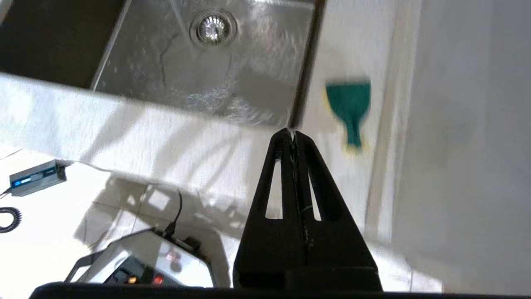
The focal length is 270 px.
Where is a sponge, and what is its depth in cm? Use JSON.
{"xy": [350, 107], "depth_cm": 36.8}
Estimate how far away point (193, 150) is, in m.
0.35
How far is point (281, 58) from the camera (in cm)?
62.5
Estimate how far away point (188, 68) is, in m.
0.63
